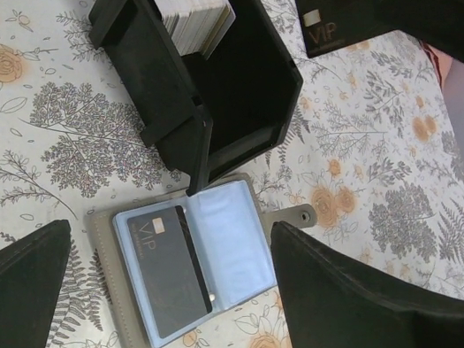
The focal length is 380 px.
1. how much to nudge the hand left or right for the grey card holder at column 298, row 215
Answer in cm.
right: 11.0
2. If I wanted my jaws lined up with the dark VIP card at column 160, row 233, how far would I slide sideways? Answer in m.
left: 0.010
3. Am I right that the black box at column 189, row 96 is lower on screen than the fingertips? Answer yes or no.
No
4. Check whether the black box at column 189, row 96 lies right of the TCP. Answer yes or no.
Yes
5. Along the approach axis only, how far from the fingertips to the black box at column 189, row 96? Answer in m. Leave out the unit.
0.118
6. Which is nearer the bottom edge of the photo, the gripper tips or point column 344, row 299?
Point column 344, row 299
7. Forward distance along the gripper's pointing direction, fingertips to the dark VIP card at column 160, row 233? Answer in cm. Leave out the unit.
6.8
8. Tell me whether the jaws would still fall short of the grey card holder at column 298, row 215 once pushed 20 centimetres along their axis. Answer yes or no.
No
